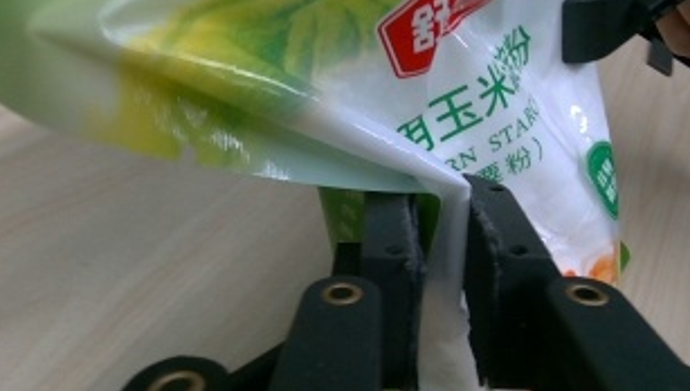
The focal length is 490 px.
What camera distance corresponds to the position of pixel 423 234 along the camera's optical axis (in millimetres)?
102

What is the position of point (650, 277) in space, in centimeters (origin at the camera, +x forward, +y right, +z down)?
(22.8, 15.1, 4.1)

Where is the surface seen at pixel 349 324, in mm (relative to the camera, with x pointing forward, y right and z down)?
(64, 1, 17)

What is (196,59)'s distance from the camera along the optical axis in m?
0.075

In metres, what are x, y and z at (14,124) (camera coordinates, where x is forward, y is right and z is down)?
(0.188, -0.119, -0.026)

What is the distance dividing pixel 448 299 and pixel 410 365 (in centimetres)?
2.5

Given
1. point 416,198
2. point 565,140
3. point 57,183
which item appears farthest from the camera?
point 57,183

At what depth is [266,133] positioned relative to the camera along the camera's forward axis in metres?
0.085

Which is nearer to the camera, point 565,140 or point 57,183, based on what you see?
point 565,140

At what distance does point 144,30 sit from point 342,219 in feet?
0.180

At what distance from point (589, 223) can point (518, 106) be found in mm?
45

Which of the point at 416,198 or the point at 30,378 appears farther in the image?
the point at 30,378

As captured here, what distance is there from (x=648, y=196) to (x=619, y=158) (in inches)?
1.10

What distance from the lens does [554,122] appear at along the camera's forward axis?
4.81 inches

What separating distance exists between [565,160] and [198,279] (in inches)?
4.89

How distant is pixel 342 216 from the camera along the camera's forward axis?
0.109 m

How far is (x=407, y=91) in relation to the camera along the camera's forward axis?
0.313ft

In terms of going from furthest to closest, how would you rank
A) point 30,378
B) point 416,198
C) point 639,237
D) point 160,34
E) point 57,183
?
point 639,237 > point 57,183 > point 30,378 > point 416,198 > point 160,34

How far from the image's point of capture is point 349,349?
6.0 cm

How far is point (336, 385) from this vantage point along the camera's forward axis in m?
0.054

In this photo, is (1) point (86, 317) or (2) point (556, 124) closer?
(2) point (556, 124)

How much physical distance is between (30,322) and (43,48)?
0.374 feet

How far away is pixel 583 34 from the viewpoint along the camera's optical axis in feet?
0.427
